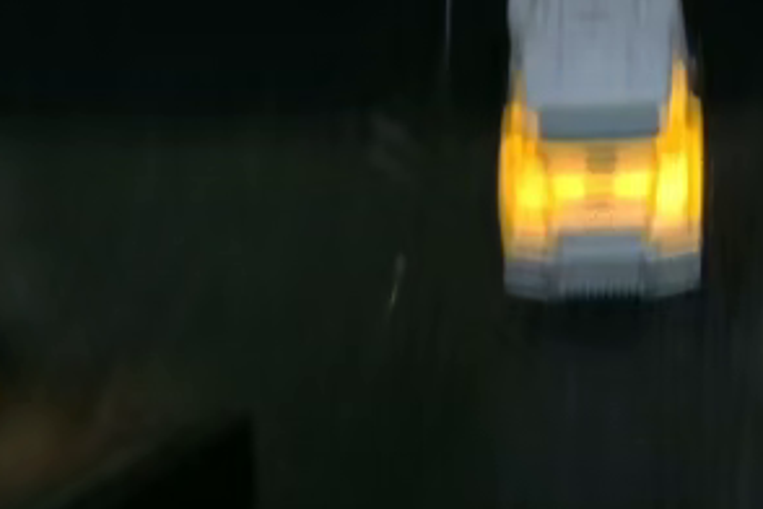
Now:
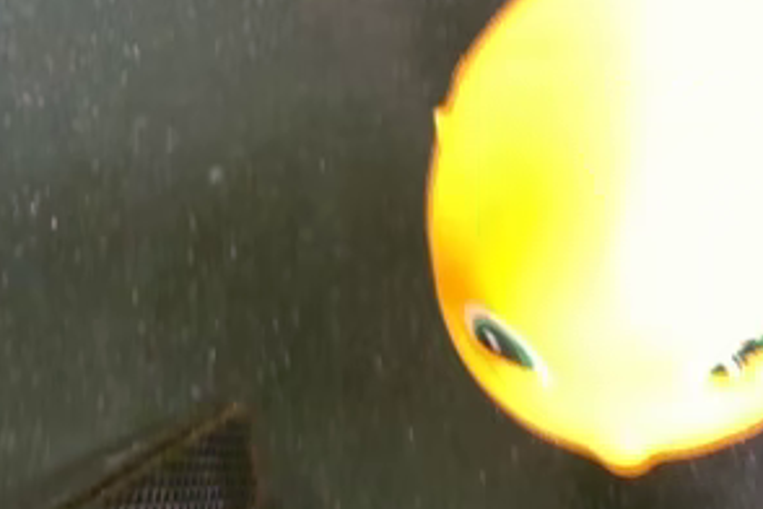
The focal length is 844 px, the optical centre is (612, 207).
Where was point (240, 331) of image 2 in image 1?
out of view
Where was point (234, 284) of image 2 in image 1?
out of view
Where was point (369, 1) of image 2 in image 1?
out of view
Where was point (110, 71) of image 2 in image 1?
out of view
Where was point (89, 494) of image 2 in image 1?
on the gripper
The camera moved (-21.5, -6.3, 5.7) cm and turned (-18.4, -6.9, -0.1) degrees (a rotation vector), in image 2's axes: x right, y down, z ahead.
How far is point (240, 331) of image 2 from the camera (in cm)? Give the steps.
Match in image 1: out of view, so can't triangulate
Depth ~ 23.9 cm
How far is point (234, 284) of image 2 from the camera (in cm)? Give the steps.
Match in image 1: out of view, so can't triangulate
Depth ~ 24.3 cm
